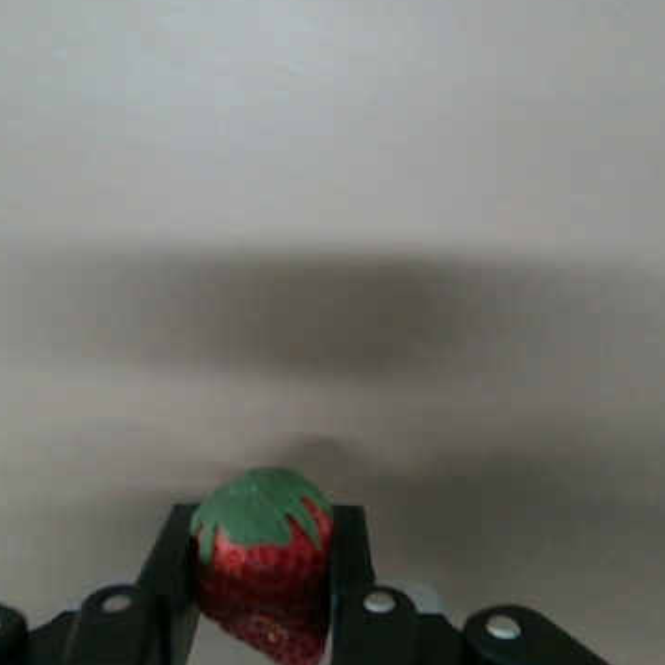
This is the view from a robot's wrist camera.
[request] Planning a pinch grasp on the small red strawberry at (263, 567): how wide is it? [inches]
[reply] about 1.0 in
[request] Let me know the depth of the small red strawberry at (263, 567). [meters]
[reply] about 0.130 m
